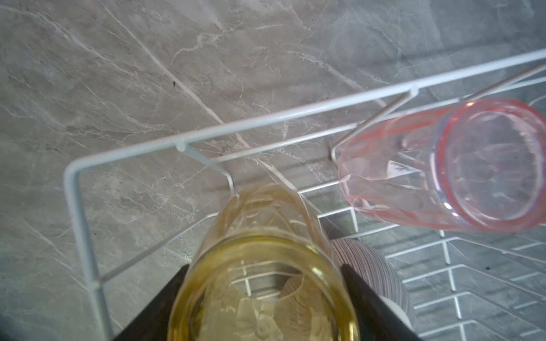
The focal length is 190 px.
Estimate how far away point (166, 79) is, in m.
0.20
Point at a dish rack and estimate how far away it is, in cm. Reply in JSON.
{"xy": [406, 90], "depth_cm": 9.0}
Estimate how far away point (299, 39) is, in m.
0.20
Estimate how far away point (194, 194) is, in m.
0.20
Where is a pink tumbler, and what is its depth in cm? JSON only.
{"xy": [446, 168], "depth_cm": 9.1}
